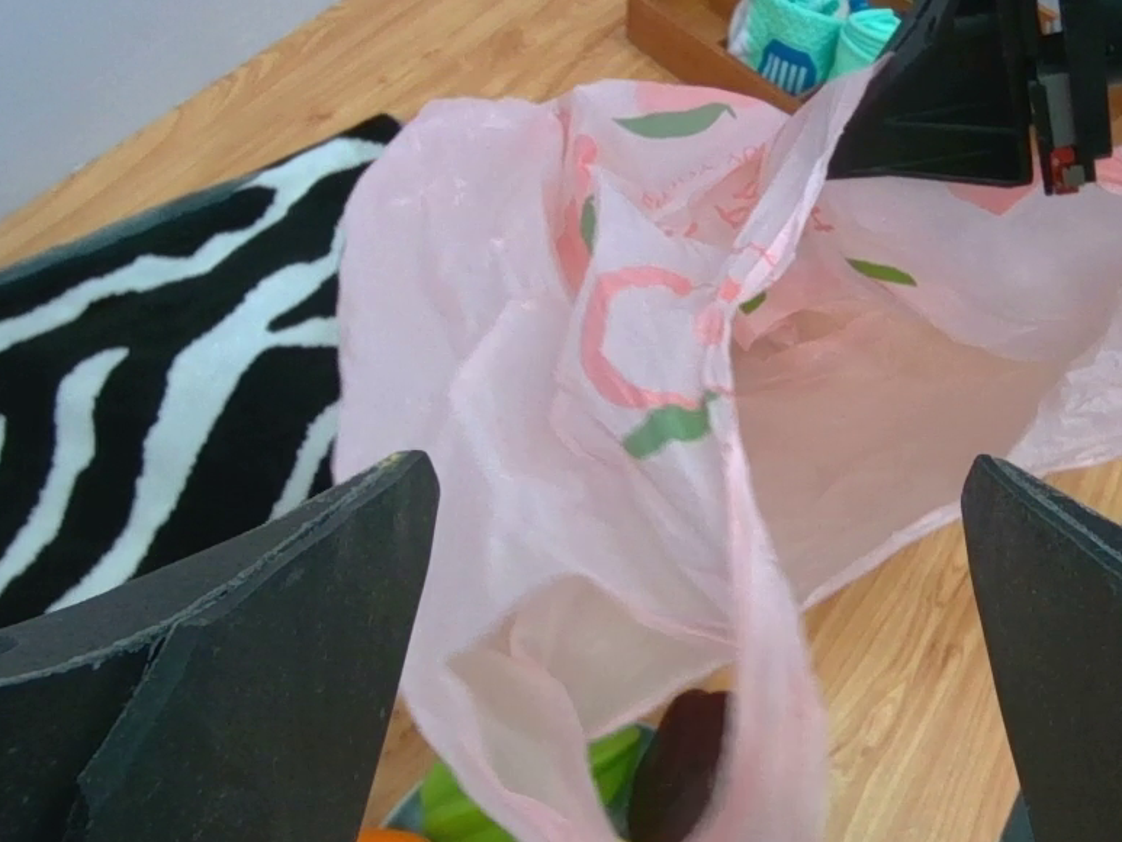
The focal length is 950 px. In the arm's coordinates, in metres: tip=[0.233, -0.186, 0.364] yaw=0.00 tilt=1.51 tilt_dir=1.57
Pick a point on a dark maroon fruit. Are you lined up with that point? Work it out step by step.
Dark maroon fruit: at (672, 783)
Going straight down, the gripper lands at: (656, 832)
Offset right in the image ≈ 0.005 m
Offset up in the image ≈ 0.017 m
Image right, in the arm's axes = (cos(yaw), sin(yaw)) = (cos(0.00), sin(0.00)) = (1.000, 0.000)
Image up, in the arm's axes = (-sin(yaw), cos(yaw)) = (0.000, 1.000)
Move = offset right × image right + offset up × image up = 0.005 × (1.000, 0.000) + 0.017 × (0.000, 1.000) = (0.005, 0.017) m
Goal = tip + move = (0.233, -0.186) + (0.005, 0.017) = (0.238, -0.169) m
Distance to move = √(0.005² + 0.017²) = 0.018 m
Lined up (within 0.02 m)? 0.018 < 0.02, so yes
